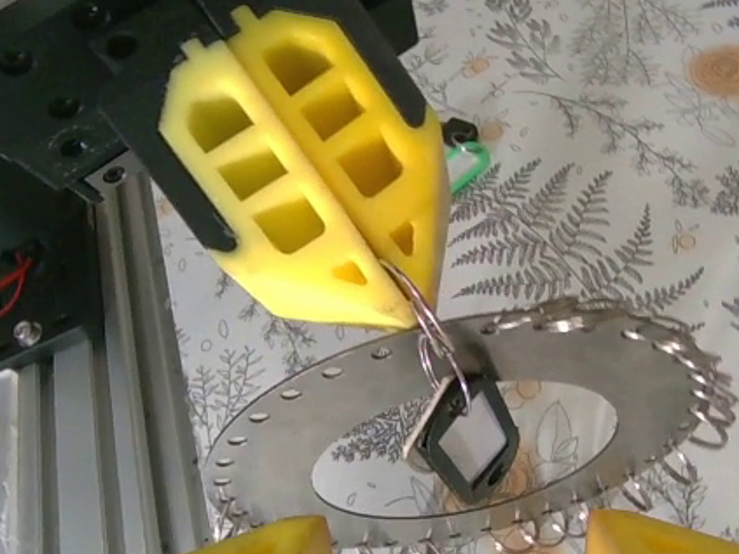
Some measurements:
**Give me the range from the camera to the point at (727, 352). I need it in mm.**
261 millimetres.

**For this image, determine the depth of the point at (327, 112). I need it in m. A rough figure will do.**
0.13 metres.

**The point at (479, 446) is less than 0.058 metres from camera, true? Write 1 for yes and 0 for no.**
0

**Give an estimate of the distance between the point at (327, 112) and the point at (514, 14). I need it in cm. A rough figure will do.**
34 centimetres.

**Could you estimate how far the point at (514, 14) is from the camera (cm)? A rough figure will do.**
42 centimetres.

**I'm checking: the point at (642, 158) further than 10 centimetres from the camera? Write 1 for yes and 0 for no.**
1

